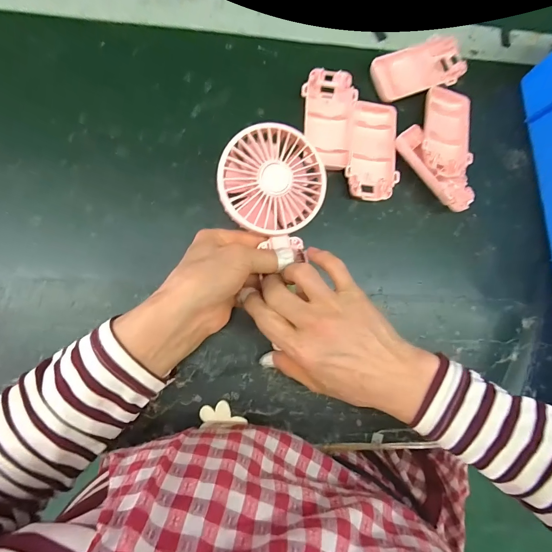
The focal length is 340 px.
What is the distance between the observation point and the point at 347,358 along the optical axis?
0.779ft

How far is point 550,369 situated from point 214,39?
18.51 inches

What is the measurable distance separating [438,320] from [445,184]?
14.0 cm

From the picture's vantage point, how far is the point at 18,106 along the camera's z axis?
0.301 meters

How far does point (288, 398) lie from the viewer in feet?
1.028

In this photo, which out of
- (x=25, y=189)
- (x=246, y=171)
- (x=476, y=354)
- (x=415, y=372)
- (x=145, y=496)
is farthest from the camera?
(x=476, y=354)

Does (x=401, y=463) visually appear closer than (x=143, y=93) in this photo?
No

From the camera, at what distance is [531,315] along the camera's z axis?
0.343m

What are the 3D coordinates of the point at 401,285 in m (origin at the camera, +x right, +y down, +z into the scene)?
(0.126, 0.010, 0.340)

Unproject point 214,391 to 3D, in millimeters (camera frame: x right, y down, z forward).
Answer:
(-55, 105, 307)

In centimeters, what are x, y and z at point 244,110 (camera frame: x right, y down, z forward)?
(-3.1, -16.1, 33.0)

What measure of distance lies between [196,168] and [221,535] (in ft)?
0.914

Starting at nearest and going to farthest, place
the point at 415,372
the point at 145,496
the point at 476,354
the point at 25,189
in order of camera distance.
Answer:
the point at 145,496 < the point at 415,372 < the point at 25,189 < the point at 476,354

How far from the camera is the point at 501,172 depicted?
35.6cm

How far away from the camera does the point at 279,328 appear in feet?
0.834

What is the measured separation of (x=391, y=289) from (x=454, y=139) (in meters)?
0.160

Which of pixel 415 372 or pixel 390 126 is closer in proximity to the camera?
pixel 415 372

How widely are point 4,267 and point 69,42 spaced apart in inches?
8.41

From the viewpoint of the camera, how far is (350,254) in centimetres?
34.5

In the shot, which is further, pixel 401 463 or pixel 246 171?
pixel 401 463

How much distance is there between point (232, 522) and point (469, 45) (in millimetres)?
479

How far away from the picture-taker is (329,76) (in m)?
0.335

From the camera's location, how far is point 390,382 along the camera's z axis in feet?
0.773
